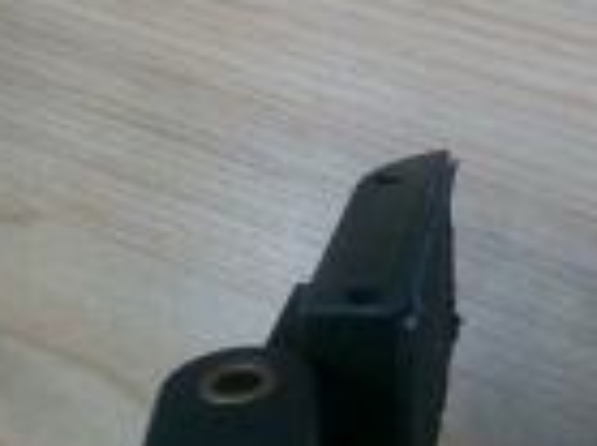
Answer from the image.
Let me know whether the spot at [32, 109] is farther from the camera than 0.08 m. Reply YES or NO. YES
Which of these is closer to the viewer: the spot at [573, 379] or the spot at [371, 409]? Going with the spot at [371, 409].
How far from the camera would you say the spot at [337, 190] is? Roughly 0.14 m from the viewpoint.
